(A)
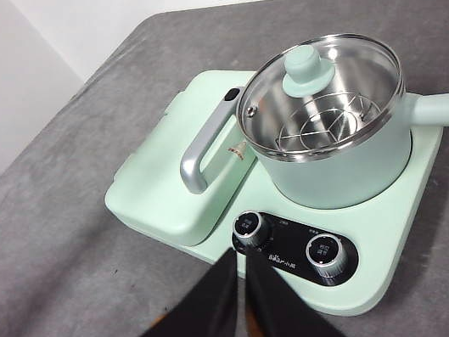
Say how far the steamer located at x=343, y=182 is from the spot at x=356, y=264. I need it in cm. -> 7.3 cm
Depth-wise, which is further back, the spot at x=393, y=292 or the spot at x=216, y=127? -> The spot at x=216, y=127
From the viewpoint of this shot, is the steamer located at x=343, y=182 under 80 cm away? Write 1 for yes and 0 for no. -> 1
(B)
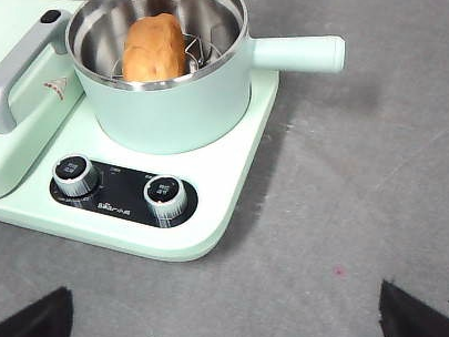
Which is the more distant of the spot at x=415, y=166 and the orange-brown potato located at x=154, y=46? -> The spot at x=415, y=166
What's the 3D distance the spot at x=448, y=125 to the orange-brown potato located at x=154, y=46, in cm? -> 31.1 cm
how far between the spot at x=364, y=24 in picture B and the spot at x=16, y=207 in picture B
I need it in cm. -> 46.0 cm
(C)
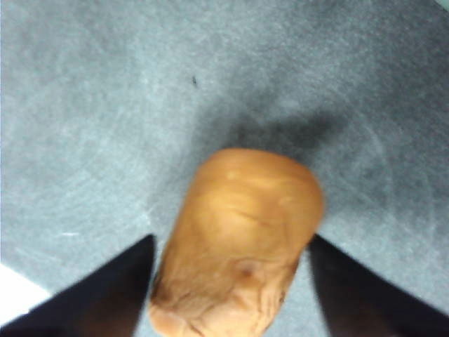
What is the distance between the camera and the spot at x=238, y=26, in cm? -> 11.9 cm
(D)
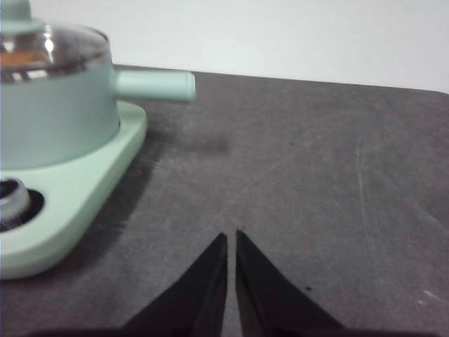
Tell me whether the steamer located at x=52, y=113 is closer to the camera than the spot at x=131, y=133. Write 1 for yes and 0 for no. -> 1
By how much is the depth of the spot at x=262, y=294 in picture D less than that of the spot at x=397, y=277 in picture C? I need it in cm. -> 6.6 cm
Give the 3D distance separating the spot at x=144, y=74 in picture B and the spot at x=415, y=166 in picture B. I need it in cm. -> 27.3 cm
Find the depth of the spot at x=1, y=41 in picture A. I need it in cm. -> 139.5 cm
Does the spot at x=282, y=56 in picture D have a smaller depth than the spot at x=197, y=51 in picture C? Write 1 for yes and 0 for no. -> 0
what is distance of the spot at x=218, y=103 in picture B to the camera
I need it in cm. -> 42.5 cm
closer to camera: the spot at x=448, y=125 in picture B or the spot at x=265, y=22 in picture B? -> The spot at x=448, y=125 in picture B
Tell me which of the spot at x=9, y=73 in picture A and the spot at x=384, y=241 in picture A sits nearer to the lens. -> The spot at x=384, y=241 in picture A
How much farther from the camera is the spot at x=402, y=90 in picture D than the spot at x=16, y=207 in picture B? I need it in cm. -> 26.5 cm
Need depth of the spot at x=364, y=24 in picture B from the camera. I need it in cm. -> 63.2 cm
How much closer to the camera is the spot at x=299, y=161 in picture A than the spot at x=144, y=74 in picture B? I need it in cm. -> 8.4 cm
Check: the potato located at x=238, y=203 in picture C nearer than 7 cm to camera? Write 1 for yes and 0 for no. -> 0
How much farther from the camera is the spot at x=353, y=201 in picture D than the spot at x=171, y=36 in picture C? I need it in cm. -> 24.1 cm
